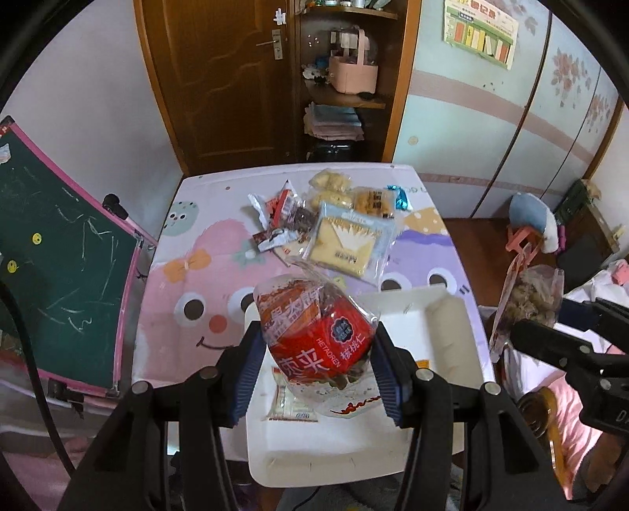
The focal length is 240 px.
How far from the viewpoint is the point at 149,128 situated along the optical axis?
102.6cm

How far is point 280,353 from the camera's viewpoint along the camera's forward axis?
103mm

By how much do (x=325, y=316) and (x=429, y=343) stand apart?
1.122 feet

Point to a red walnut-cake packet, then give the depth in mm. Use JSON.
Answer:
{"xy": [315, 338], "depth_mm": 98}

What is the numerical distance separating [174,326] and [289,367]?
37.1 cm

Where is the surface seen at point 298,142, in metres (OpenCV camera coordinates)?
(-0.096, -0.835, 1.475)

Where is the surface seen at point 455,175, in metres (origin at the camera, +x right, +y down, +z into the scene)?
(0.789, -0.503, 1.098)

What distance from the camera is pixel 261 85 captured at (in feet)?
3.581

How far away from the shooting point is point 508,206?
1316 millimetres

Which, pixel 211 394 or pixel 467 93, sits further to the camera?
pixel 467 93

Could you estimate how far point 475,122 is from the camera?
795 mm

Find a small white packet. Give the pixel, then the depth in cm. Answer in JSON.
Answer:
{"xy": [291, 405], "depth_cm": 31.4}

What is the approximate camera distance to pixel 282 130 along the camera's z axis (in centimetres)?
138.1

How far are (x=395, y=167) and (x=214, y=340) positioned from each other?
616 millimetres

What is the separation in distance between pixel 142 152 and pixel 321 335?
1499 mm

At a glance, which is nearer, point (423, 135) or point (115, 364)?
point (115, 364)

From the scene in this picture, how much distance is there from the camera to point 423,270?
1.438 ft

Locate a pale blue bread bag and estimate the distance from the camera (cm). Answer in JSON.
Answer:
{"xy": [346, 244], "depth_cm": 43.1}

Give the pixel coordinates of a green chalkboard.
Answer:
(59, 267)

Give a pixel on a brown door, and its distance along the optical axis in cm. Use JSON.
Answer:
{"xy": [220, 79], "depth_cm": 101.0}

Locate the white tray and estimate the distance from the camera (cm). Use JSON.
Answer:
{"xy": [452, 318], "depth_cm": 33.2}

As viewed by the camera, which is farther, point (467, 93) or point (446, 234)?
point (467, 93)

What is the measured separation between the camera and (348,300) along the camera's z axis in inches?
4.35
